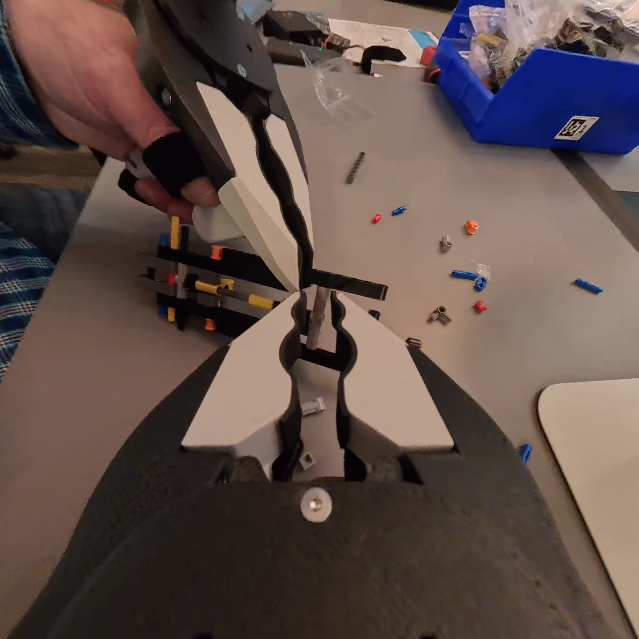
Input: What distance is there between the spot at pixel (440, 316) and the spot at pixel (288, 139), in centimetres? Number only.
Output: 17.3
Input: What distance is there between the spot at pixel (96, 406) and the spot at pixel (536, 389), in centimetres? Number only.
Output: 30.7
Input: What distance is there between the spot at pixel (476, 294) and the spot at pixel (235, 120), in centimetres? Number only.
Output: 23.0
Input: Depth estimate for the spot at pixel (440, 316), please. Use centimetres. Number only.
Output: 22.5
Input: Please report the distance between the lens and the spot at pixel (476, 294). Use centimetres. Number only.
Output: 24.6
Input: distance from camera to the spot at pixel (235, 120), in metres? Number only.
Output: 0.130
